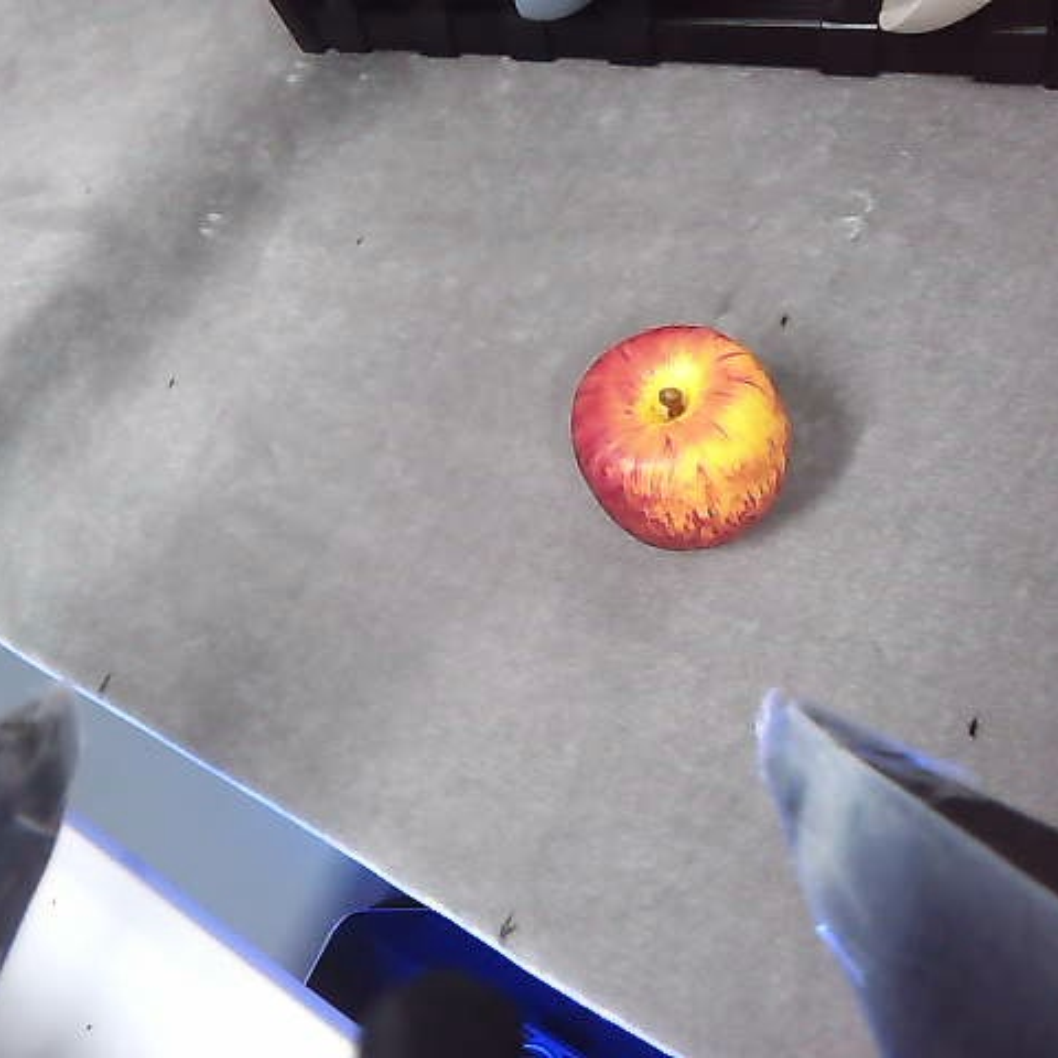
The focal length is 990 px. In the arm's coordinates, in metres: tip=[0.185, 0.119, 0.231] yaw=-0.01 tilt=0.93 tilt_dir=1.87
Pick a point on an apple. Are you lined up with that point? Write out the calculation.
Apple: pixel (679, 433)
Spot straight below the gripper: (683, 927)
Error right in the image ~ 0.026 m
Error up in the image ~ 0.137 m
Image right, in the arm's axes = (cos(yaw), sin(yaw)) = (cos(-0.01), sin(-0.01)) = (1.000, -0.010)
Image up, in the arm's axes = (-sin(yaw), cos(yaw)) = (0.010, 1.000)
Move = error right * image right + error up * image up = 0.026 * (1.000, -0.010) + 0.137 * (0.010, 1.000) = (0.027, 0.137) m
Target = tip + move = (0.185, 0.119) + (0.027, 0.137) = (0.212, 0.256) m
Distance to move = sqrt(0.027**2 + 0.137**2) = 0.140 m
Lined up (within 0.02 m)? 0.140 >= 0.02, so no
